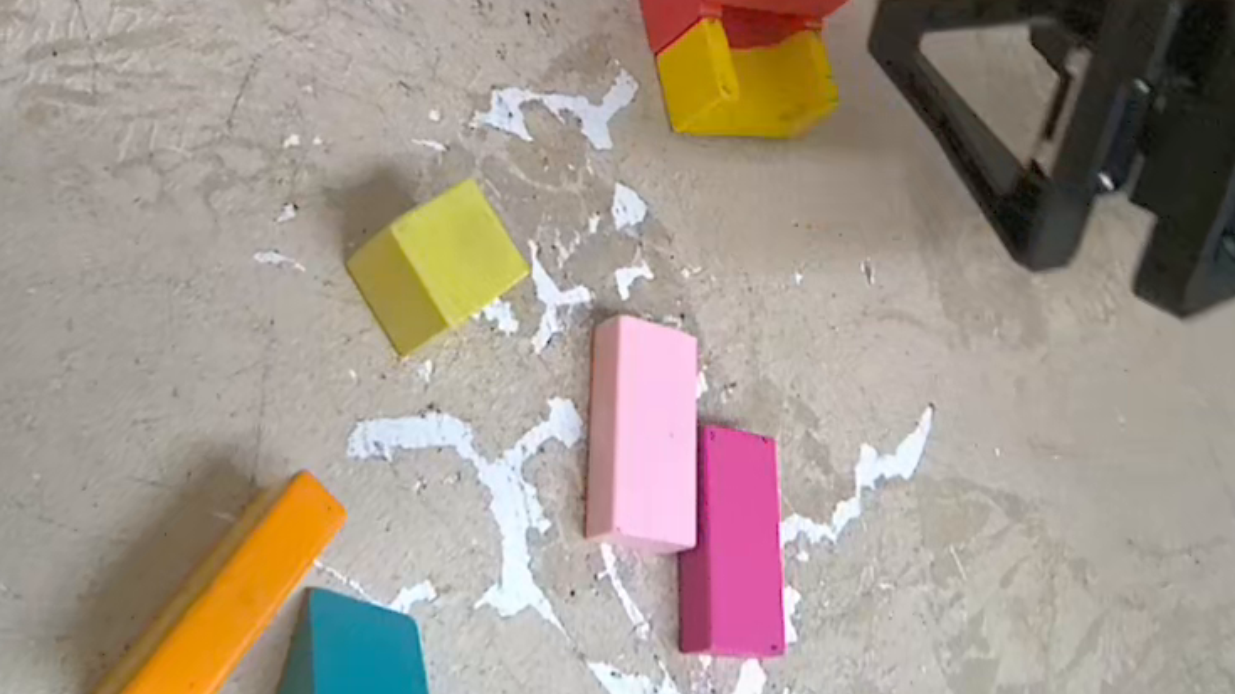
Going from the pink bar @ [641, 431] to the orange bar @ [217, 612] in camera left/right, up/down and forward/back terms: 8.7 cm left, 1.6 cm down and 9.6 cm back.
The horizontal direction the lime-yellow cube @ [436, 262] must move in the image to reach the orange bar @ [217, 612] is left.
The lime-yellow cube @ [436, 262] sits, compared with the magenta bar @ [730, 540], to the left in the photo.
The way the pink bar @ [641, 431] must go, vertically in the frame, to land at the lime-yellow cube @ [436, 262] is up.
